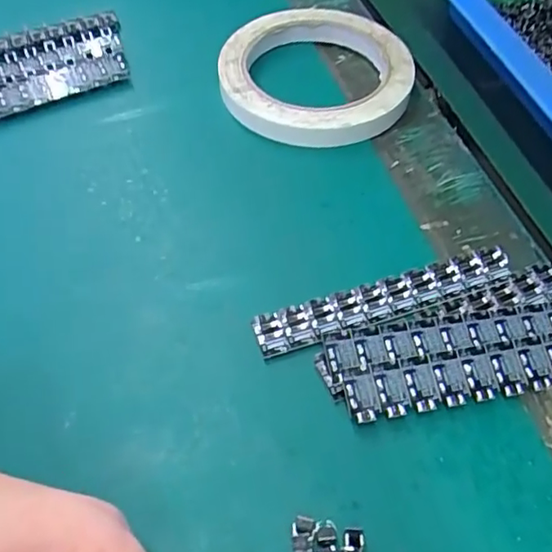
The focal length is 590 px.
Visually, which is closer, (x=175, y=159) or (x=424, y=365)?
(x=424, y=365)

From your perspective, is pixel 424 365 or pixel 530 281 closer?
pixel 424 365

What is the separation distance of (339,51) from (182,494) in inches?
10.17

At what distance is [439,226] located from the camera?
10.50 inches

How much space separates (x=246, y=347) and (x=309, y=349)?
2.4cm

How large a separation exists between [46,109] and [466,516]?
0.270m

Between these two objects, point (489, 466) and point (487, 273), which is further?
point (487, 273)

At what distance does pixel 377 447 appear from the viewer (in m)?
0.207

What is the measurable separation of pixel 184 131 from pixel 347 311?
0.446 feet

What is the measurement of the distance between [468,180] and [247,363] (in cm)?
14.2

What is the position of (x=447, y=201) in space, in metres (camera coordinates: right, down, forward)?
(0.080, -0.035, 0.275)

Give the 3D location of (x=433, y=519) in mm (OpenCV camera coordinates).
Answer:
(51, 79, 192)

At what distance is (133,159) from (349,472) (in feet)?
0.579

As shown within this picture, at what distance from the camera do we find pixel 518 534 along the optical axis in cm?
19.2

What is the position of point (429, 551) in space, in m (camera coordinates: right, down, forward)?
(0.048, 0.086, 0.187)

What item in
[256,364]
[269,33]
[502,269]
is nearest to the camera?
[256,364]

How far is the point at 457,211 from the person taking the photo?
0.891ft

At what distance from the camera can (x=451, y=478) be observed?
0.201 metres

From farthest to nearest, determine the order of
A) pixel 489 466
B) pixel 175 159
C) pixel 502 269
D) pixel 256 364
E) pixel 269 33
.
1. pixel 269 33
2. pixel 175 159
3. pixel 502 269
4. pixel 256 364
5. pixel 489 466

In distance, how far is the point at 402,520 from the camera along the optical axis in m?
0.191

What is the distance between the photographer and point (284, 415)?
0.215 meters

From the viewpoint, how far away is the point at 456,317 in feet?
0.746

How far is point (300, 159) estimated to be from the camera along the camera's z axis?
0.954 feet
